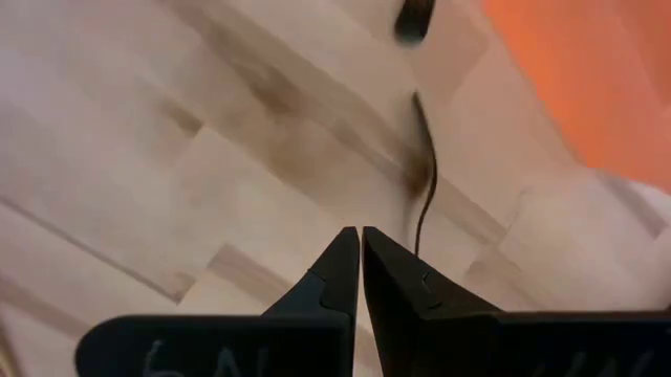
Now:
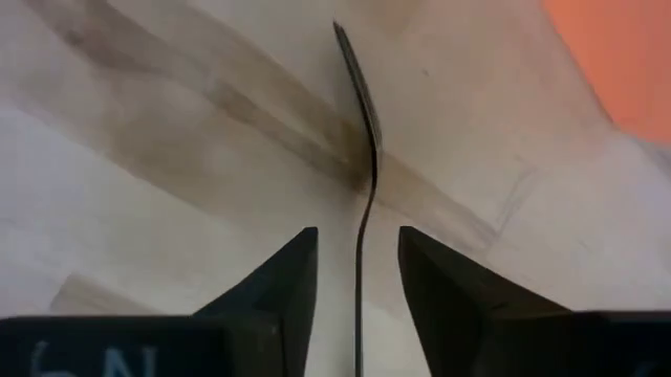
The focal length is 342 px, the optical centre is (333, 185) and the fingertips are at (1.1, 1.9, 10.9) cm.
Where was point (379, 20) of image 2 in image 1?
[440, 93]
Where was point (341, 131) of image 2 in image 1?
[409, 157]
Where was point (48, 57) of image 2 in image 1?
[239, 100]
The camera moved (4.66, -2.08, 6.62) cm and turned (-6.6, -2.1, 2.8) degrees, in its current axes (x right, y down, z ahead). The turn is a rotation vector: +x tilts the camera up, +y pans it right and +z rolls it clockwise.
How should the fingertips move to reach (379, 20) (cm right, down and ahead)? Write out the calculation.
Same point in image 1: (440, 93)
Lens distortion: small
With the camera's turn undone = (440, 93) rotated by (6.6, 2.1, -2.8) degrees = (453, 42)
Parallax in x = 453 - 379 = 74 px
Pixels from centre = 453 - 333 = 120 px
Depth = (focal length * move right - pixels from centre * move ahead) / parallax = (342 * 4.66 - 120 * 6.62) / 74 = (1593.72 - 794.4) / 74 = 799.32 / 74 = 10.8 cm
Right of the camera = (x - centre x) * depth / focal length = (379 - 333) * 10.8 / 342 = 1.5 cm
Down from the camera = (y - centre y) * depth / focal length = (20 - 185) * 10.8 / 342 = -5.2 cm
From the fingertips = (right, down, depth) - fingertips = (1.5, -5.2, 10.8) - (1.1, 1.9, 10.9) = (0.4, -7.1, -0.1) cm
Would closing now pinch that exact spot? no
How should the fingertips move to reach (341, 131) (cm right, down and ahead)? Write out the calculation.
Same point in image 1: (409, 157)
Lens distortion: small
With the camera's turn undone = (409, 157) rotated by (6.6, 2.1, -2.8) degrees = (421, 112)
Parallax in x = 421 - 341 = 80 px
Pixels from centre = 421 - 333 = 88 px
Depth = (focal length * move right - pixels from centre * move ahead) / parallax = (342 * 4.66 - 88 * 6.62) / 80 = (1593.72 - 582.56) / 80 = 1011.16 / 80 = 12.6 cm
Right of the camera = (x - centre x) * depth / focal length = (341 - 333) * 12.6 / 342 = 0.3 cm
Down from the camera = (y - centre y) * depth / focal length = (131 - 185) * 12.6 / 342 = -2.0 cm
From the fingertips = (right, down, depth) - fingertips = (0.3, -2.0, 12.6) - (1.1, 1.9, 10.9) = (-0.8, -3.9, 1.7) cm
Would closing now pinch that exact spot? no
